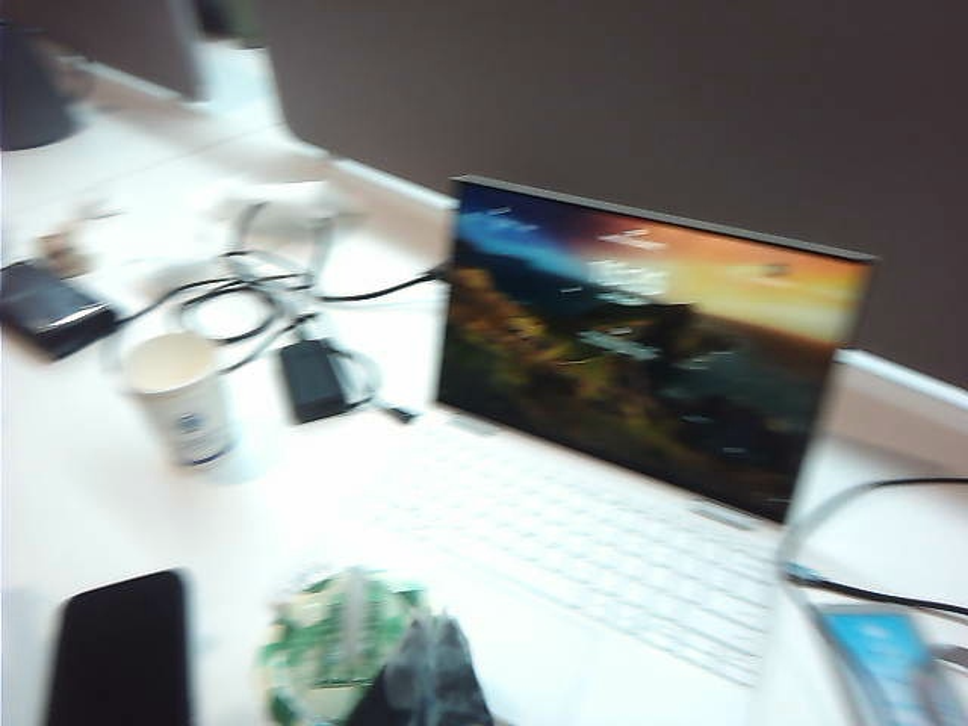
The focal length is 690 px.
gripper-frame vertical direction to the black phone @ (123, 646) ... down
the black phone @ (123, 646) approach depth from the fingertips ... 8 inches
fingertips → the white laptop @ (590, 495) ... 17 inches
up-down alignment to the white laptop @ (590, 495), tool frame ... down: 11 inches
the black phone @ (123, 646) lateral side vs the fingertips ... left
